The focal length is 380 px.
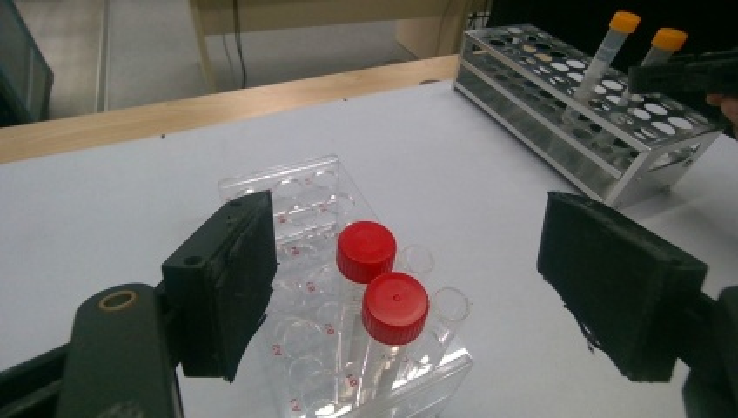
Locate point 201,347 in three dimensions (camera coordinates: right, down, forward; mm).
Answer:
(-30, 25, 67)

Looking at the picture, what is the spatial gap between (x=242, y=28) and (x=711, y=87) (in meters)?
1.428

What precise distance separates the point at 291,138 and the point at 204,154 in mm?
84

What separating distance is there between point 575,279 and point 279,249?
14.7 centimetres

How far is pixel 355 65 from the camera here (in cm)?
203.7

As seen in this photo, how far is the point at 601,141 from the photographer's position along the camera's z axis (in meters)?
0.327

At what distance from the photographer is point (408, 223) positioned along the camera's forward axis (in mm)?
312

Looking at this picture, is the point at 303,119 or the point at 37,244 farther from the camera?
the point at 303,119

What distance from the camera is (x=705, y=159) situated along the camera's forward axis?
412 mm

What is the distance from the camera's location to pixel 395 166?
1.198 feet

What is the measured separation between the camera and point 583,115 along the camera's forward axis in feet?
1.121

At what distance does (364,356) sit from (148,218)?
0.740ft

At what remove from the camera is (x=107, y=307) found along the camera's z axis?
61 mm

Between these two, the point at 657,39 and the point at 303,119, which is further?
the point at 303,119

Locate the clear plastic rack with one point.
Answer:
(303, 190)

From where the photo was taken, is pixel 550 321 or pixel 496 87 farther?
pixel 496 87

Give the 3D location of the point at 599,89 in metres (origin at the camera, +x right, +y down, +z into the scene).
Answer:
(0.214, -0.111, 0.348)

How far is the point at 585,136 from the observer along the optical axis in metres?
0.339
